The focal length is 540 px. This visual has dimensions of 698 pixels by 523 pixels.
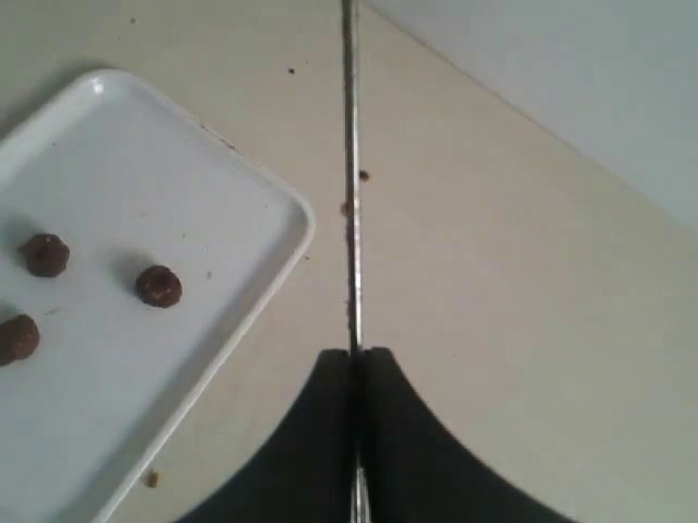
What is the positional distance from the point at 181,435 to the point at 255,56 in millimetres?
289

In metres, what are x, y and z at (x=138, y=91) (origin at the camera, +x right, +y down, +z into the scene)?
(-0.151, -0.122, 0.382)

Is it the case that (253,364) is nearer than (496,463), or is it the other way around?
(253,364)

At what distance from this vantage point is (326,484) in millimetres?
69

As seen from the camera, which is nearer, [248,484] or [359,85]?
[248,484]

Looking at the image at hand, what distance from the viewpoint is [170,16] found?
41.7cm

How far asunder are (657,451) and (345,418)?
17.01 inches

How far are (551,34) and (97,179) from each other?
34.8 cm

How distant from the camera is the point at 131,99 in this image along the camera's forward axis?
1.246ft

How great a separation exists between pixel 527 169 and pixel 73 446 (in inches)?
15.87

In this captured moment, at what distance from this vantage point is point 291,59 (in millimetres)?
439

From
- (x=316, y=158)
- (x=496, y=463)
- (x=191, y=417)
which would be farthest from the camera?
(x=316, y=158)

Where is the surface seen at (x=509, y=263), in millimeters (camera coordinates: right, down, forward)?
(131, 2, 442)

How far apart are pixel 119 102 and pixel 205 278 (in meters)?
0.14

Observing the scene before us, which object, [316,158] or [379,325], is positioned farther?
[316,158]

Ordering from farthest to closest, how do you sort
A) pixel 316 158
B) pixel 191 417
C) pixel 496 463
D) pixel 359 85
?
pixel 359 85
pixel 316 158
pixel 496 463
pixel 191 417

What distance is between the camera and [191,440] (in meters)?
0.32

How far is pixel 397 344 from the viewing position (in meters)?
0.39

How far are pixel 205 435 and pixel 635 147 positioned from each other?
41.5cm

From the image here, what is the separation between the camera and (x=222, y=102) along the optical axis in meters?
0.41

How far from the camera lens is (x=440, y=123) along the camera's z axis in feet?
1.53

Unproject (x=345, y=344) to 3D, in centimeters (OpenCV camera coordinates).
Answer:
(-0.2, 5.7, 37.4)

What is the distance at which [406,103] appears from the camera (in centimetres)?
46.3
